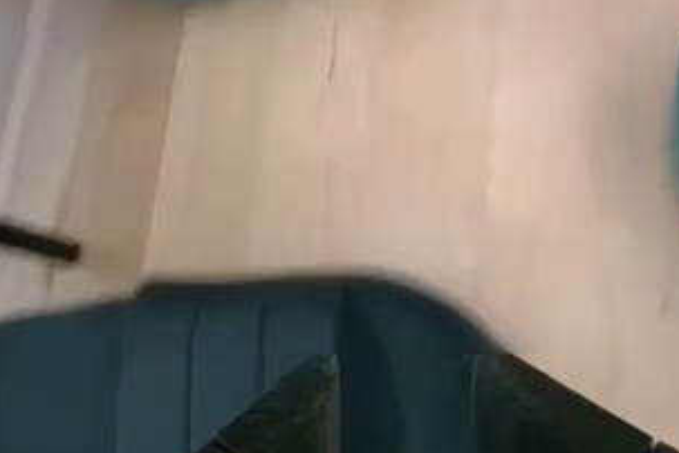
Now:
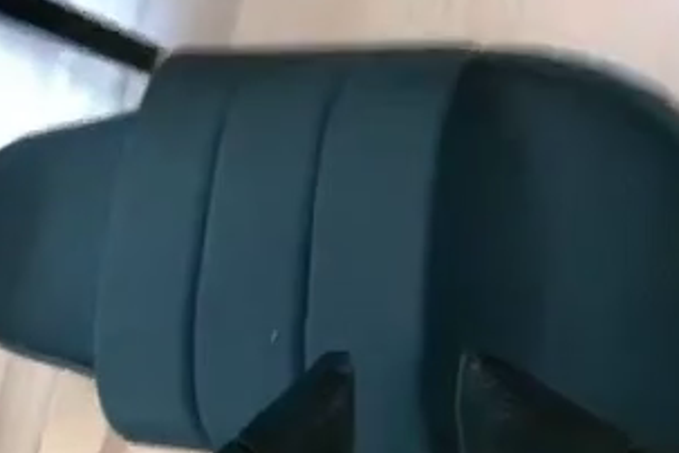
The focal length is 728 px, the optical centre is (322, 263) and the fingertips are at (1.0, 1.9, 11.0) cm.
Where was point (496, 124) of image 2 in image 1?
[366, 333]
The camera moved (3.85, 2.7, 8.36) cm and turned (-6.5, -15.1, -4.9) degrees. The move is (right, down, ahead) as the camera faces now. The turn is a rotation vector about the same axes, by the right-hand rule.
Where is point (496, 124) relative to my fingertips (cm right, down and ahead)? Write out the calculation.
In image 1: (366, 333)
Lens distortion: small
With the camera's turn undone = (366, 333) rotated by (6.5, 15.1, 4.9) degrees = (563, 263)
Parallax in y = 263 - 124 = 139 px
Pixels from centre = 263 - 263 = 0 px
Depth = (focal length * move down - pixels from centre * move ahead) / parallax = (728 * 2.7 - 0 * 8.36) / 139 = (1965.6 - 0) / 139 = 1965.6 / 139 = 14.1 cm
Right of the camera = (x - centre x) * depth / focal length = (496 - 322) * 14.1 / 728 = 3.4 cm
Down from the camera = (y - centre y) * depth / focal length = (124 - 263) * 14.1 / 728 = -2.7 cm
From the fingertips = (right, down, depth) - fingertips = (3.4, -2.7, 14.1) - (1.0, 1.9, 11.0) = (2.4, -4.6, 3.1) cm
Would closing now pinch that exact spot? no
